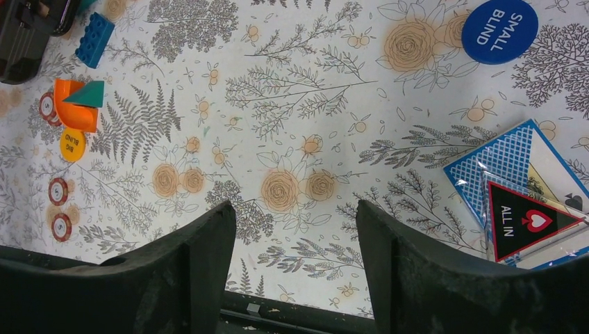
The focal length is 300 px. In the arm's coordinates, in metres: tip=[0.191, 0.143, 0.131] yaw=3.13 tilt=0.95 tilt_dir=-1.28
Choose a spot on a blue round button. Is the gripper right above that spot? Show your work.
Blue round button: at (499, 30)
Spot straight below the gripper: (352, 192)
Gap right in the picture ≈ 0.114 m
Gap up in the picture ≈ 0.122 m
Picture right, in the arm's axes = (cos(yaw), sin(yaw)) = (cos(3.13), sin(3.13)) = (-1.000, 0.012)
Picture up, in the arm's axes = (-sin(yaw), cos(yaw)) = (-0.012, -1.000)
Move = gap right * picture right + gap up * picture up = 0.114 * (-1.000, 0.012) + 0.122 * (-0.012, -1.000) = (-0.115, -0.121) m
New position = tip + move = (0.191, 0.143) + (-0.115, -0.121) = (0.076, 0.022) m
Length of the move = sqrt((-0.115)^2 + (-0.121)^2) = 0.167 m
Lined up (within 0.02 m)? 0.167 >= 0.02, so no
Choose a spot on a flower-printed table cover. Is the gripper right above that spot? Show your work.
Flower-printed table cover: at (293, 107)
Spot straight below the gripper: (352, 192)
Gap right in the picture ≈ -0.056 m
Gap up in the picture ≈ 0.080 m
Picture right, in the arm's axes = (cos(yaw), sin(yaw)) = (cos(3.13), sin(3.13)) = (-1.000, 0.012)
Picture up, in the arm's axes = (-sin(yaw), cos(yaw)) = (-0.012, -1.000)
Move = gap right * picture right + gap up * picture up = -0.056 * (-1.000, 0.012) + 0.080 * (-0.012, -1.000) = (0.055, -0.081) m
New position = tip + move = (0.191, 0.143) + (0.055, -0.081) = (0.246, 0.062) m
Length of the move = sqrt(0.055^2 + (-0.081)^2) = 0.098 m
Lined up (within 0.02 m)? 0.098 >= 0.02, so no
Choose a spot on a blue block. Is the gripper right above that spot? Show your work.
Blue block: at (98, 29)
Spot straight below the gripper: (352, 192)
Gap right in the picture ≈ -0.316 m
Gap up in the picture ≈ 0.201 m
Picture right, in the arm's axes = (cos(yaw), sin(yaw)) = (cos(3.13), sin(3.13)) = (-1.000, 0.012)
Picture up, in the arm's axes = (-sin(yaw), cos(yaw)) = (-0.012, -1.000)
Move = gap right * picture right + gap up * picture up = -0.316 * (-1.000, 0.012) + 0.201 * (-0.012, -1.000) = (0.314, -0.205) m
New position = tip + move = (0.191, 0.143) + (0.314, -0.205) = (0.505, -0.062) m
Length of the move = sqrt(0.314^2 + (-0.205)^2) = 0.375 m
Lined up (within 0.02 m)? 0.375 >= 0.02, so no
